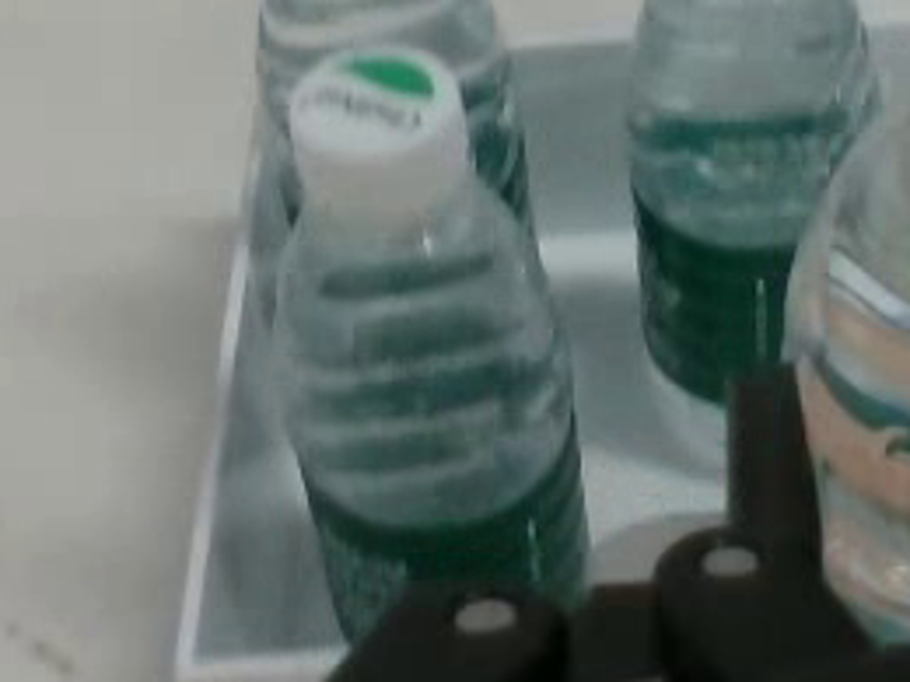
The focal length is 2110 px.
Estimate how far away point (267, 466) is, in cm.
49.4
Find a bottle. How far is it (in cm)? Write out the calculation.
Location: (418, 337)
Edges: (279, 357), (554, 307)
Apparent size = √((554 - 279)² + (357 - 307)²) = 280 px
Actual size ≈ 5.5 cm
Distance = focal length × actual size / apparent size = 2110 × 5.5 / 280 = 41.4 cm
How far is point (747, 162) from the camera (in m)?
0.478
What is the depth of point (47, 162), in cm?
65.6
